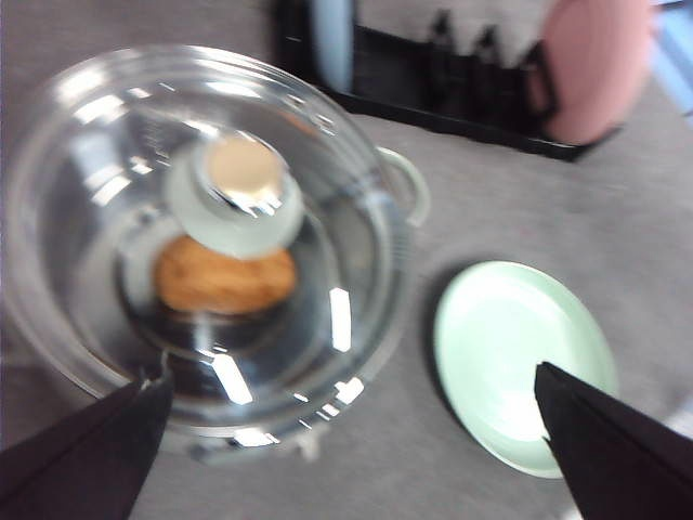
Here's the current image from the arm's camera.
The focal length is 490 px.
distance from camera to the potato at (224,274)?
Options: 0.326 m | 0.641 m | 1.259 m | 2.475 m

0.326 m

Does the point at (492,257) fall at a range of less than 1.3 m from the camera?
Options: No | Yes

Yes

